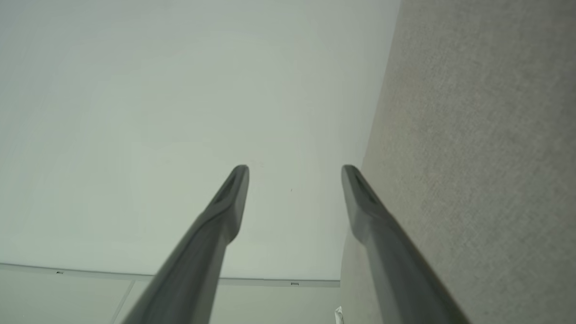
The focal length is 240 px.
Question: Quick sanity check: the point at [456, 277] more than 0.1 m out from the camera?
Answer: yep

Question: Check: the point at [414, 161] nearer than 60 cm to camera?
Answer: yep

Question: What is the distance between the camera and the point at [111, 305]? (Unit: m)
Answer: 0.946 m

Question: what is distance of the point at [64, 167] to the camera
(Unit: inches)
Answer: 30.4 in

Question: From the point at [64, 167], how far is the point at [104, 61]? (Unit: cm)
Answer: 45.9 cm

